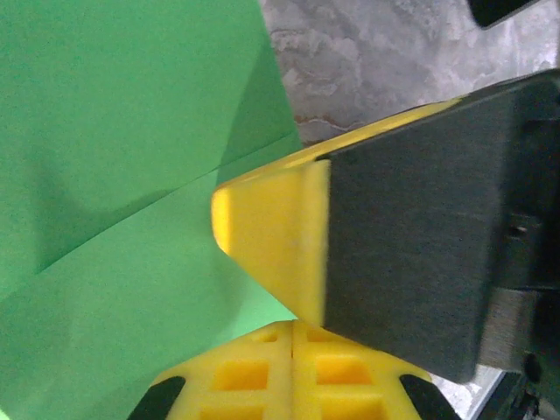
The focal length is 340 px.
Give me the depth of pixel (215,180). Give it in cm. A rough figure will do. Say it as you would aloud.
ten centimetres

Let me know the depth of pixel (99,232). Give it in cm. A rough figure will do. Say it as you would aloud.
eight centimetres

which of pixel (360,155) and pixel (459,49) does the camera see from farther away
pixel (459,49)

What is the Euclidean distance between pixel (215,180) and pixel (118,225)? Give it in cm. A rough figure will do. Say it as you would aloud.
three centimetres

